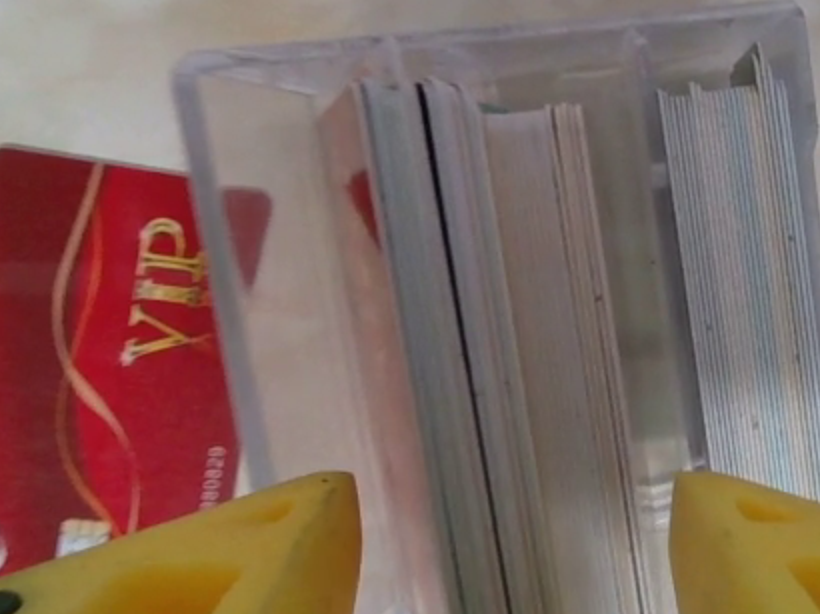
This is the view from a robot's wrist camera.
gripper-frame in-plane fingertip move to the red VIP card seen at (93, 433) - 8.3 cm to the left, then 3.3 cm down
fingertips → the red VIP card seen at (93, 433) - 10.3 cm
